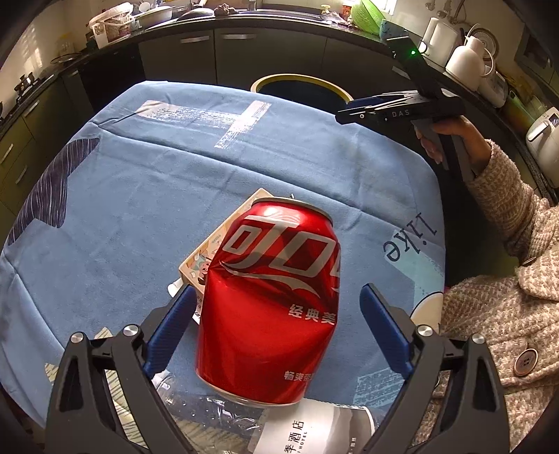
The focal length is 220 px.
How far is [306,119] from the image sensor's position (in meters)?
0.270

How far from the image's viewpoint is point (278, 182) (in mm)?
212

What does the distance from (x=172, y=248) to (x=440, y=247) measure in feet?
0.911

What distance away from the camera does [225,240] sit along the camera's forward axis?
0.117 m

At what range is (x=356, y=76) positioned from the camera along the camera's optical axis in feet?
1.892

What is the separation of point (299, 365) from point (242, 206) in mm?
130

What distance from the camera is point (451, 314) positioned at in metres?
0.161

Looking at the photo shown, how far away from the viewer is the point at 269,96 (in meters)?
0.292

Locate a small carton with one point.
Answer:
(213, 251)

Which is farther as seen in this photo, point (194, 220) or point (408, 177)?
point (408, 177)

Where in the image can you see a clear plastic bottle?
(217, 419)

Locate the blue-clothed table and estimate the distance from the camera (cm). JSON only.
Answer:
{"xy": [140, 196], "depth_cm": 19.1}

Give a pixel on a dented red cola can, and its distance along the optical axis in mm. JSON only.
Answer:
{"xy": [269, 300], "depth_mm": 102}

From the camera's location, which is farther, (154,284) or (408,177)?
(408,177)

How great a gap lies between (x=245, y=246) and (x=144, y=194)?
0.155 meters

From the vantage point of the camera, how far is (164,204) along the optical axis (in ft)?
0.621

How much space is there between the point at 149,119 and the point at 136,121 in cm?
2.2

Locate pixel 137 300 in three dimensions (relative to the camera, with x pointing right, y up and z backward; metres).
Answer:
(-0.118, -0.061, -0.145)

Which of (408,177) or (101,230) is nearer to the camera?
(101,230)

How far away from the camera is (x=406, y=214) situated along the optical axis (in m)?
0.211

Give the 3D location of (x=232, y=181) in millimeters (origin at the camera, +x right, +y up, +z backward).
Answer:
(-45, 48, -207)
